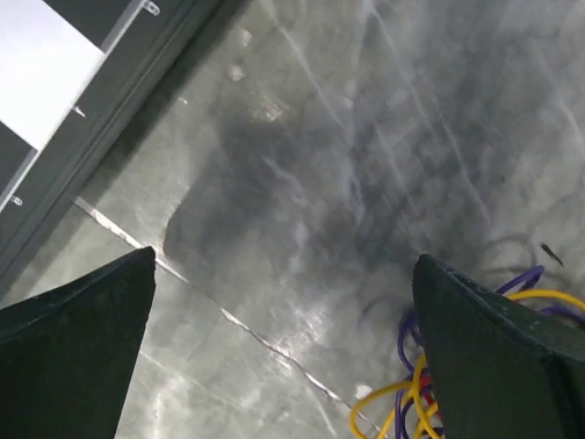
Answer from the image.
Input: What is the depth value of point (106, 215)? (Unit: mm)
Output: Its depth is about 158 millimetres.
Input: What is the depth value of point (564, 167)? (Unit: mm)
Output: Its depth is about 136 millimetres.
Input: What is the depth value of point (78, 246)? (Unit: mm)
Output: Its depth is about 163 millimetres.
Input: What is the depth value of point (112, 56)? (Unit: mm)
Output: Its depth is about 122 millimetres.
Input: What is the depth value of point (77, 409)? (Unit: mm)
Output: Its depth is about 100 millimetres.
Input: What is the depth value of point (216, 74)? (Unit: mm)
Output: Its depth is about 139 millimetres.
